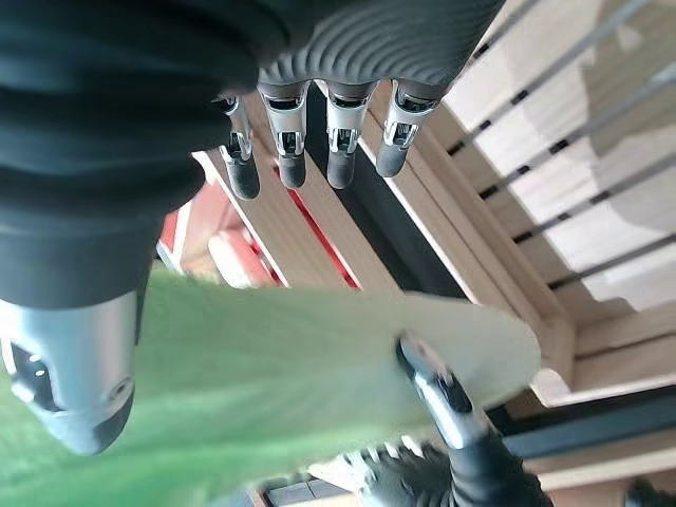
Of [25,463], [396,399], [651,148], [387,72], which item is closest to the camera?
[387,72]

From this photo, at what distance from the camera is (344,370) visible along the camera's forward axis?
0.653 feet

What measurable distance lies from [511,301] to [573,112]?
0.800 feet

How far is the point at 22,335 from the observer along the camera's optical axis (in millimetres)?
64

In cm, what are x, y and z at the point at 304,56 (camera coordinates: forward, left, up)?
(7.5, 0.4, 4.7)

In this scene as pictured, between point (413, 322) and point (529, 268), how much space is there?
0.359 m

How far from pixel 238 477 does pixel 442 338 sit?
155 mm

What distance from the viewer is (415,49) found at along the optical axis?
0.265 feet

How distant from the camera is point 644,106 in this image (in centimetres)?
36.8

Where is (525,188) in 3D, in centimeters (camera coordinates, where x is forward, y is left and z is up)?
(46.3, -27.9, 11.0)

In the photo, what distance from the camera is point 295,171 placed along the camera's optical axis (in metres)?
0.180

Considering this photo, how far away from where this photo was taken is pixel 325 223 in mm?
438

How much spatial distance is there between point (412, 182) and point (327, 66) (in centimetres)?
40.2

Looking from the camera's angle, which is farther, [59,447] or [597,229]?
[597,229]

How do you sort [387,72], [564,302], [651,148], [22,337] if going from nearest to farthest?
[22,337], [387,72], [651,148], [564,302]

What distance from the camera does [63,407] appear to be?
0.077m

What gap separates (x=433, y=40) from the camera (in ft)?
0.258

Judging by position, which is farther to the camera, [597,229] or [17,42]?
[597,229]

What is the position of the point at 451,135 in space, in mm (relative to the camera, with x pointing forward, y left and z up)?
(497, -191, 196)

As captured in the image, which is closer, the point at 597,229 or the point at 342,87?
the point at 342,87

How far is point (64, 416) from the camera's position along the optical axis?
0.079m

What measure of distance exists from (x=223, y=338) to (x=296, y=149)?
0.335 ft

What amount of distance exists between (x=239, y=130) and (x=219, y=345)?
0.328 ft
